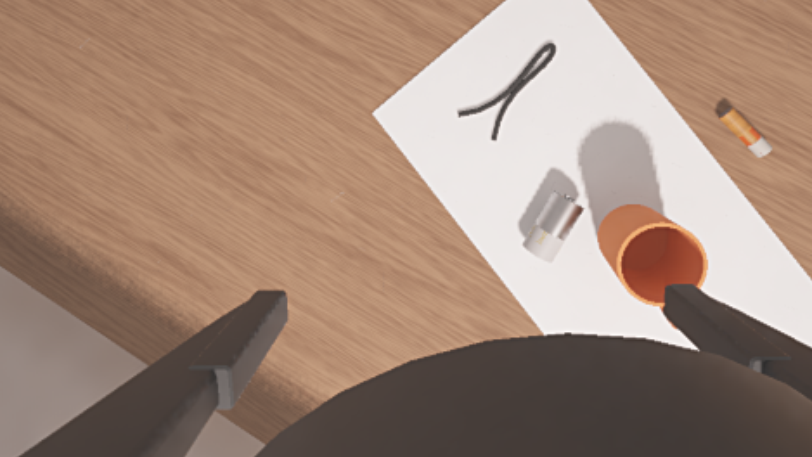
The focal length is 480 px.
- Estimate how far from the lens the spot at <691, 222> is.
A) 32 inches
B) 18 inches
C) 10 inches
D) 57 inches
- B) 18 inches
- Distance between end-effector fingertips and the mug?
A) 15 inches
B) 8 inches
- A) 15 inches
- how far left right up down to get on the battery @ <745, 132>
A) left 10 inches, up 1 inch
B) right 10 inches, up 1 inch
- B) right 10 inches, up 1 inch
